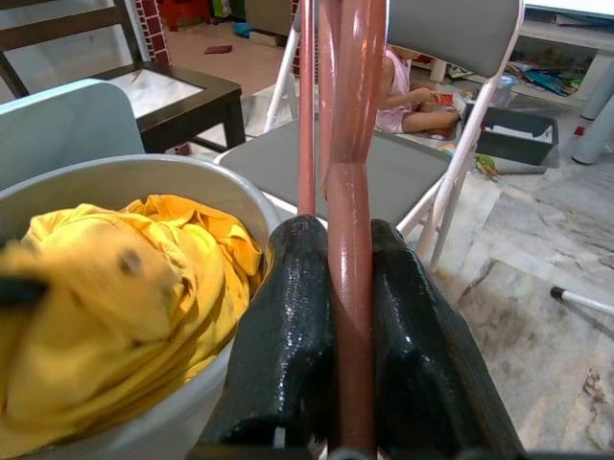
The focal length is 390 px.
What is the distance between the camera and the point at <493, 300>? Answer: 102.4 cm.
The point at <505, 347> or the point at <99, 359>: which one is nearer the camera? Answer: The point at <99, 359>.
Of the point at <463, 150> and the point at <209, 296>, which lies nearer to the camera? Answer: The point at <209, 296>.
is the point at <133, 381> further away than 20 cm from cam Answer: Yes.
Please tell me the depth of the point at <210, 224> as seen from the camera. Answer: 46.1 cm.
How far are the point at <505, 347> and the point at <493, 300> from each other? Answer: 13.5 cm.
